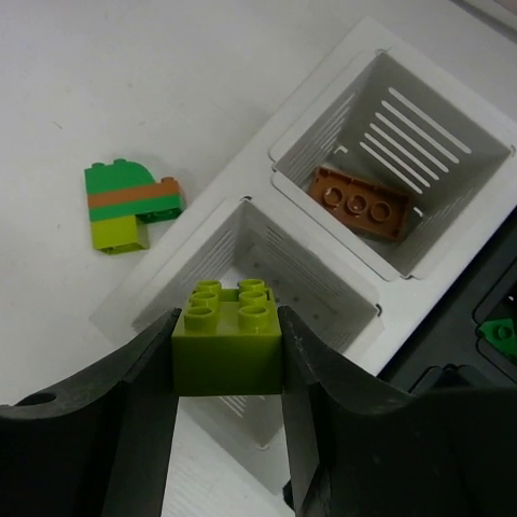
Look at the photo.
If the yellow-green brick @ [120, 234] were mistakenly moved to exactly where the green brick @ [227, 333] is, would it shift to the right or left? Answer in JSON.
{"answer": "right"}
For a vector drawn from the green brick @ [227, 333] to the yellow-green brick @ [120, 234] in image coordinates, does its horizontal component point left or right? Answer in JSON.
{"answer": "left"}
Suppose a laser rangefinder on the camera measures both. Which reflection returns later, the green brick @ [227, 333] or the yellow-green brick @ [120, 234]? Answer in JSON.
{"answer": "the yellow-green brick"}
